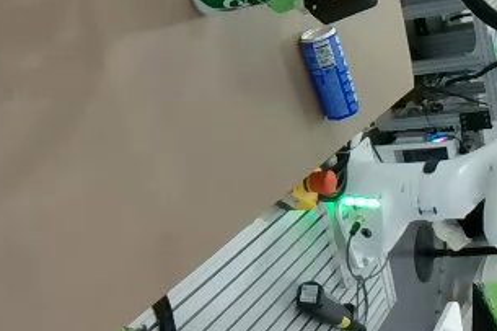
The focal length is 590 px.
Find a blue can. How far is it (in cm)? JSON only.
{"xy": [320, 44], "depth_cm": 80.9}
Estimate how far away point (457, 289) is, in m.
4.26
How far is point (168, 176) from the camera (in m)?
0.59
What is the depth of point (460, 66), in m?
2.73
